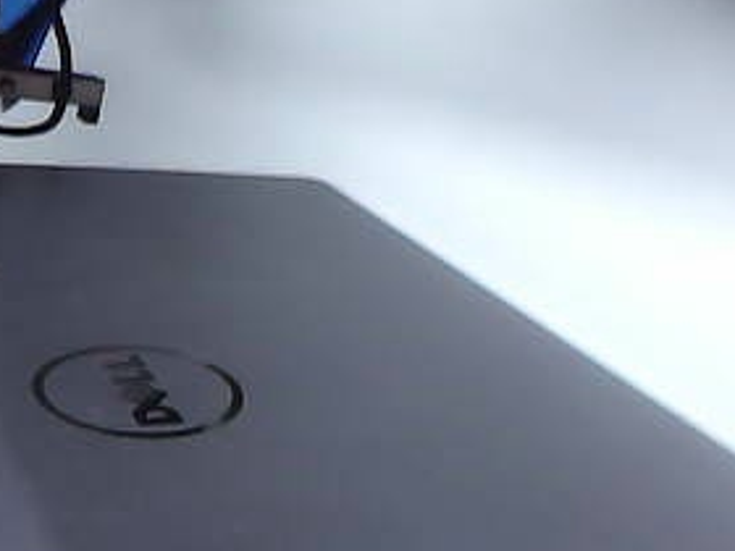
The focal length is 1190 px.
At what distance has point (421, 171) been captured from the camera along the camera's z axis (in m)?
0.398

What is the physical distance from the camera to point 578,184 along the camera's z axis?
0.339 m

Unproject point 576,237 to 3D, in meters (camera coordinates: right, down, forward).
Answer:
(0.058, -0.011, 0.331)

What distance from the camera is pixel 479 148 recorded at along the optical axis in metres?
0.380

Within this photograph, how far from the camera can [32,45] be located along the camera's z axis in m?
0.760

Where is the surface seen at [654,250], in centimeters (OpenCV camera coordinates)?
(7.4, -0.7, 30.8)

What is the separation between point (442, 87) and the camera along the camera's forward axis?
0.410 metres

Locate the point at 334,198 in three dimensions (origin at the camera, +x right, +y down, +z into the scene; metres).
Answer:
(-0.012, -0.027, 0.418)

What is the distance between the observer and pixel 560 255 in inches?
13.07

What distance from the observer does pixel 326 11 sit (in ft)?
1.641

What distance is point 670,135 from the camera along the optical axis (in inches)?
12.67

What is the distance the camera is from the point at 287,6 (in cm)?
53.1
